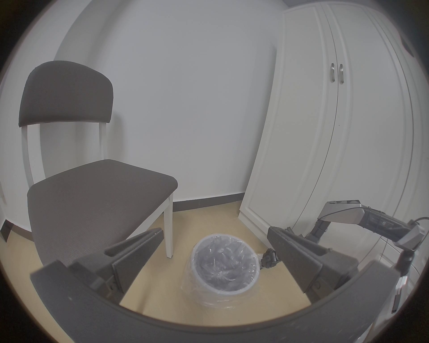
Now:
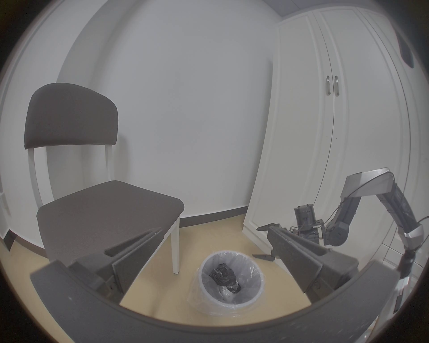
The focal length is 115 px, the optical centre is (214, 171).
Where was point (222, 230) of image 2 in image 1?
[217, 216]
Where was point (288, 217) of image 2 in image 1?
[285, 204]
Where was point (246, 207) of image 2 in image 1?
[242, 193]
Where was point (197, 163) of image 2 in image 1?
[194, 145]
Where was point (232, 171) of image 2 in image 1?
[230, 156]
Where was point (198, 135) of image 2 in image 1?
[196, 115]
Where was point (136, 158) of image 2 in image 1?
[131, 137]
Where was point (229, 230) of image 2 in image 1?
[225, 216]
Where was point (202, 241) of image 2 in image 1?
[196, 225]
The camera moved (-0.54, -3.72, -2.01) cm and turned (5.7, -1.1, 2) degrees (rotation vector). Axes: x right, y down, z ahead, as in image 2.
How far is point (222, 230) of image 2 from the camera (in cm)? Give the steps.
Match in image 1: (217, 216)
Lens distortion: too large to triangulate
Depth ≈ 85.8 cm
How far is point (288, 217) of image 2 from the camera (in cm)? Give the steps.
Match in image 1: (285, 204)
Lens distortion: too large to triangulate
Depth ≈ 53.8 cm
